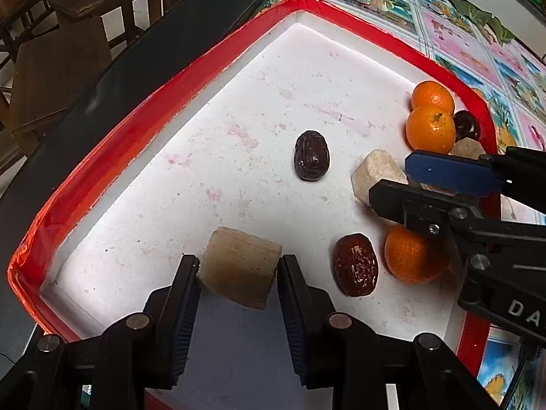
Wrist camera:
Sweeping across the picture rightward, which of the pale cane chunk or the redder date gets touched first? the pale cane chunk
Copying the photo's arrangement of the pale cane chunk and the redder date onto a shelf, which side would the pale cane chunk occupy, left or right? left
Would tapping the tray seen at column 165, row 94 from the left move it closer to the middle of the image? yes
